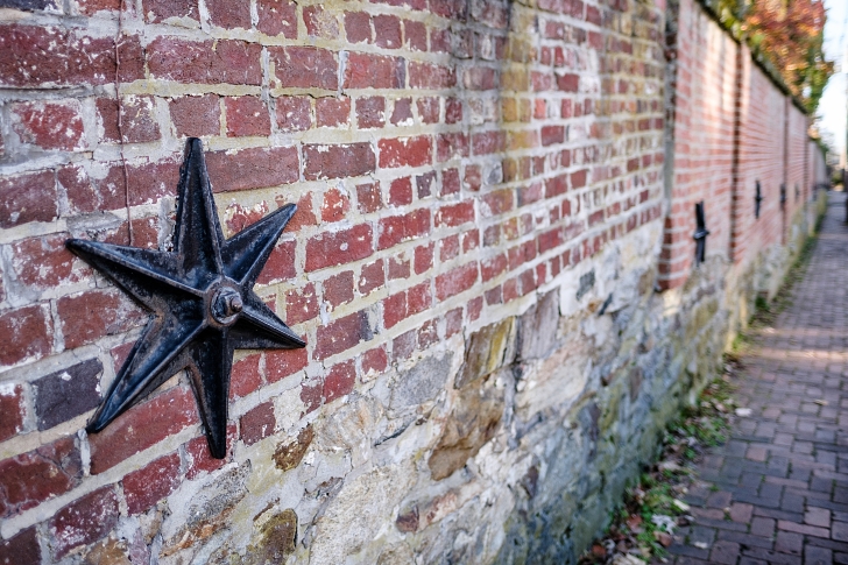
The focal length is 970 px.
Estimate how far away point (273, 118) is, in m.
1.43
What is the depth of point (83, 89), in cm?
118.4
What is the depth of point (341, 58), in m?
1.54
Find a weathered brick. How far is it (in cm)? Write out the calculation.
Pixel: (205, 61)
Opposite edges: (147, 57), (260, 65)
Size in the image = sqrt((260 - 147)**2 + (65 - 57)**2) = 113 px
Real size ~ 15.5 cm
Depth = focal length * real size / size in the image = 970 * 15.5 / 113 = 133.1 cm
